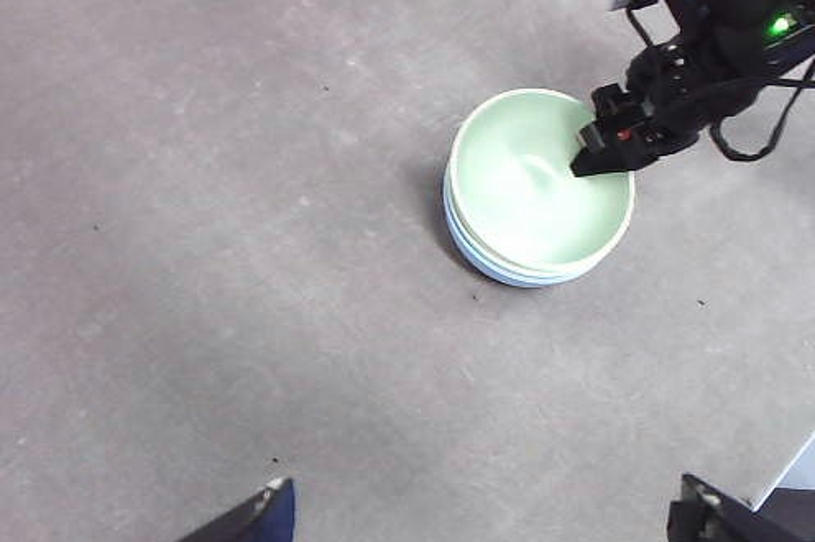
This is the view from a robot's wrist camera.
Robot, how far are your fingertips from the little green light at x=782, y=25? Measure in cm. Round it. approx. 39 cm
